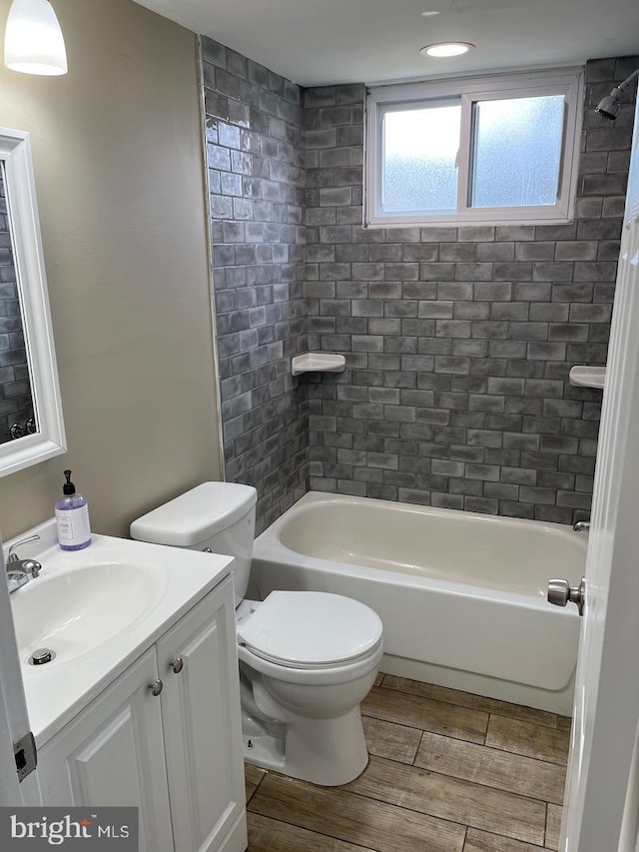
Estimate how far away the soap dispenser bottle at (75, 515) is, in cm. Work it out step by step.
Edge pixels: (66, 469), (76, 550)
True size ≈ 21.3 cm
Apparent size = √((76 − 66)² + (550 − 469)²) = 82 px
Focal length ≈ 650 px
Depth = focal length × true size / apparent size = 650 × 21.3 / 82 = 168.8 cm
